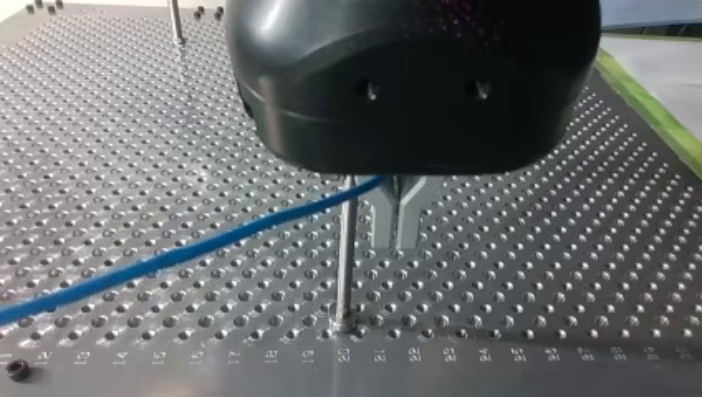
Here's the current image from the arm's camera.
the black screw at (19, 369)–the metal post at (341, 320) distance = 17.0 cm
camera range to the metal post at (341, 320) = 29.2 cm
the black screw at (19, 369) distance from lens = 26.0 cm
